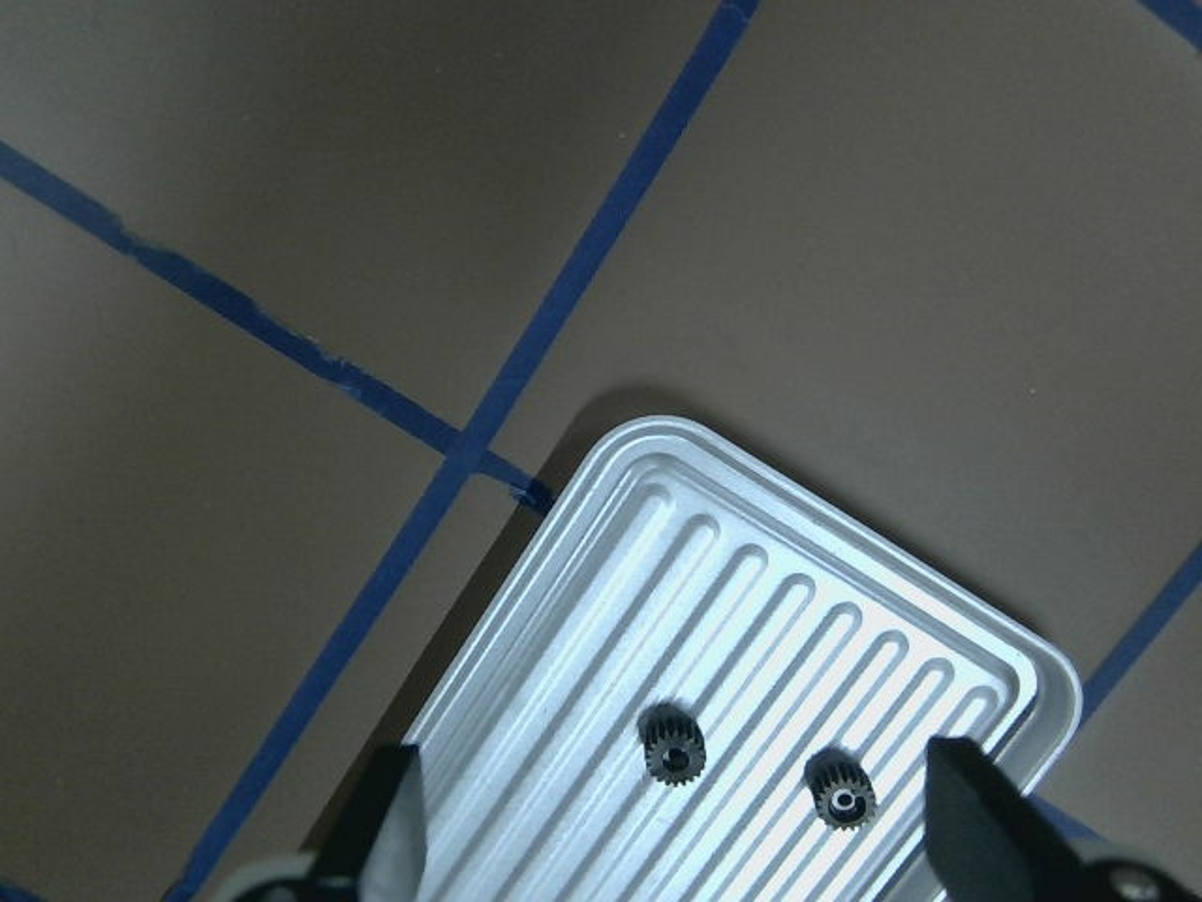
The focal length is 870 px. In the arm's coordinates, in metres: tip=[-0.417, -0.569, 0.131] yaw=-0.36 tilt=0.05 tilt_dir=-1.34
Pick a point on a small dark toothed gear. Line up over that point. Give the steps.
Small dark toothed gear: pixel (673, 743)
Where the gripper would land: (628, 554)
Gap right in the image ~ 0.015 m
Gap up in the image ~ -0.067 m
Image right, in the arm's axes = (cos(yaw), sin(yaw)) = (cos(-0.36), sin(-0.36)) = (0.936, -0.352)
Image up, in the arm's axes = (-sin(yaw), cos(yaw)) = (0.352, 0.936)
Move = gap right * image right + gap up * image up = 0.015 * (0.936, -0.352) + (-0.067) * (0.352, 0.936) = (-0.010, -0.068) m
Goal = tip + move = (-0.417, -0.569) + (-0.010, -0.068) = (-0.427, -0.637) m
Length of the move = sqrt((-0.010)**2 + (-0.068)**2) = 0.069 m
Lined up to begin with (within 0.02 m)? 0.069 >= 0.02, so no
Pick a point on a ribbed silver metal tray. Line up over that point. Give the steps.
Ribbed silver metal tray: pixel (686, 577)
Where the gripper would land: (628, 554)
Gap right in the image ~ 0.019 m
Gap up in the image ~ -0.009 m
Image right, in the arm's axes = (cos(yaw), sin(yaw)) = (cos(-0.36), sin(-0.36)) = (0.936, -0.352)
Image up, in the arm's axes = (-sin(yaw), cos(yaw)) = (0.352, 0.936)
Move = gap right * image right + gap up * image up = 0.019 * (0.936, -0.352) + (-0.009) * (0.352, 0.936) = (0.015, -0.015) m
Goal = tip + move = (-0.417, -0.569) + (0.015, -0.015) = (-0.402, -0.584) m
Length of the move = sqrt(0.015**2 + (-0.015)**2) = 0.021 m
Lined up to begin with (within 0.02 m)? 0.021 >= 0.02, so no
